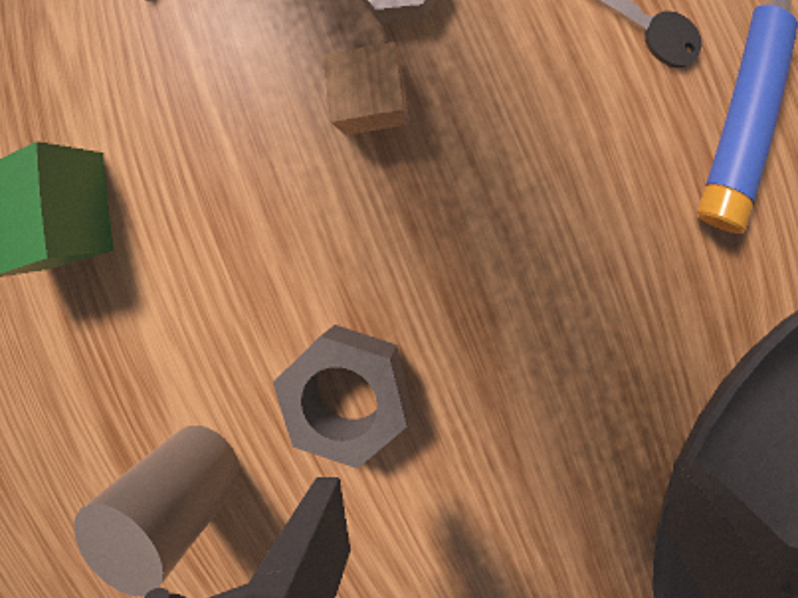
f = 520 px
With the gripper as reference, the cube @ x=365, y=90 sits to the left.
The fingertips lie closer to one of the nut @ x=323, y=422 and the marker @ x=751, y=111: the nut.
Ignoring sideways offset, the key @ x=656, y=28 is ahead of the fingertips along the gripper's axis by 58 millimeters.
To point right at the key @ x=656, y=28, I need to shift 56 millimeters right and 141 millimeters up.
With the gripper as reference, the cylinder @ x=157, y=509 sits to the left.
The end effector points straight at the spot at pixel x=682, y=177 after shifting 65 millimeters right and 87 millimeters up.
The distance from the camera to the spot at pixel x=135, y=72 comes out to 153 millimeters.
Lining the jaws up with the spot at pixel x=135, y=72 requires a translation of 135 millimeters left and 133 millimeters up.
